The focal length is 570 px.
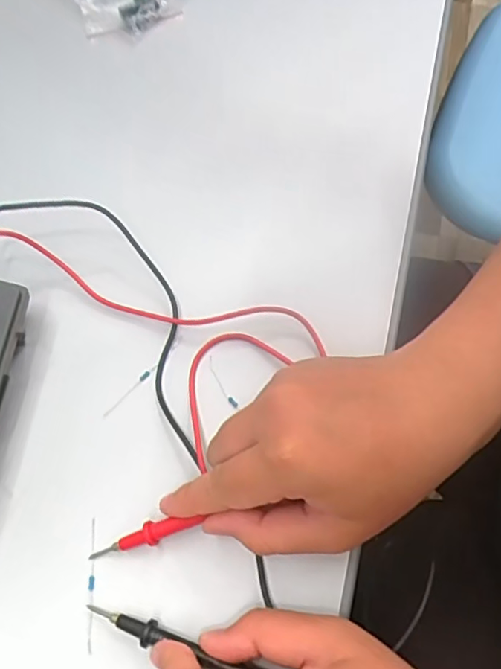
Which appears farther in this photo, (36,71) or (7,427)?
(36,71)

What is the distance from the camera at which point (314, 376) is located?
0.774ft

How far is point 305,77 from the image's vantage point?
1.815 feet

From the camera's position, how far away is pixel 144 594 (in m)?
0.263

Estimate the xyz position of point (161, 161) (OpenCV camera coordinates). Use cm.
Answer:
(-7.7, -15.0, 49.9)

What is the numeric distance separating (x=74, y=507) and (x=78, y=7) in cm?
32.6

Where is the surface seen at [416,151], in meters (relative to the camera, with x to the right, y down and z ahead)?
(0.177, -0.194, 0.601)

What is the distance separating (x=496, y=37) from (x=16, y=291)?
623 millimetres

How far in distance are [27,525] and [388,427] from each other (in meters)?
0.180

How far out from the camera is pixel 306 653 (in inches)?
8.67

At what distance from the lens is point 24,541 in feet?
0.899

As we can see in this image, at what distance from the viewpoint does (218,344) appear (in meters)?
0.304

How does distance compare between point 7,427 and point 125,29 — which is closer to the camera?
point 7,427

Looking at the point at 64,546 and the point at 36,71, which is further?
the point at 36,71

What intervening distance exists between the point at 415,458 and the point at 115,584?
151 mm

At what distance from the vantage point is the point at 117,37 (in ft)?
1.276

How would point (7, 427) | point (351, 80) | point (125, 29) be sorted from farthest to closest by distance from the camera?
point (351, 80), point (125, 29), point (7, 427)

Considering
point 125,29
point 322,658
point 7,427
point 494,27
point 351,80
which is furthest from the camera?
point 494,27

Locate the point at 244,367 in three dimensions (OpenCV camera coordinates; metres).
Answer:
(-0.003, 0.018, 0.300)

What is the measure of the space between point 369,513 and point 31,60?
1.296ft

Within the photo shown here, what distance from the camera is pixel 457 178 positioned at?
25.28 inches

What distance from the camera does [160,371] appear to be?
0.301 meters

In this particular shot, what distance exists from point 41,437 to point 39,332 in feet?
0.194
